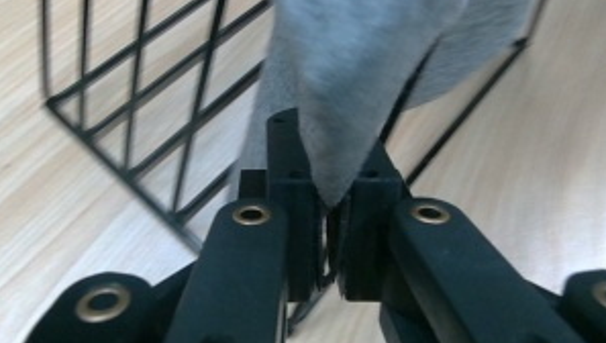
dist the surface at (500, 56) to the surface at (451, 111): 5 centimeters.
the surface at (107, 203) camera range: 19 centimeters.
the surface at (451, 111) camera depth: 22 centimeters.
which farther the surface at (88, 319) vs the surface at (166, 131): The surface at (166, 131).
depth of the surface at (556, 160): 21 centimeters.
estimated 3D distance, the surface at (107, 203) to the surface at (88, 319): 15 centimeters.
